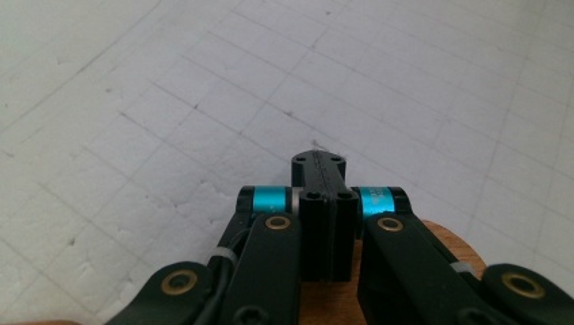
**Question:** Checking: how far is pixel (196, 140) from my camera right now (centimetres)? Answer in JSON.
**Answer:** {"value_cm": 12.1}

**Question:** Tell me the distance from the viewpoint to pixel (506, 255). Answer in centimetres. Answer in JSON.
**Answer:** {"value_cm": 10.8}

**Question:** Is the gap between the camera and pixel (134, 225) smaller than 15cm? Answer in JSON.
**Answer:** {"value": true}

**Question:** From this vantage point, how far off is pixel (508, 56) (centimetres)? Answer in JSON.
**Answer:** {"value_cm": 15.1}

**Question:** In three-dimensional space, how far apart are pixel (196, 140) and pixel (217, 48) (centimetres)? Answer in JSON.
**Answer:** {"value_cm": 5.2}

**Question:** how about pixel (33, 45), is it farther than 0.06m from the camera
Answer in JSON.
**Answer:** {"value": true}

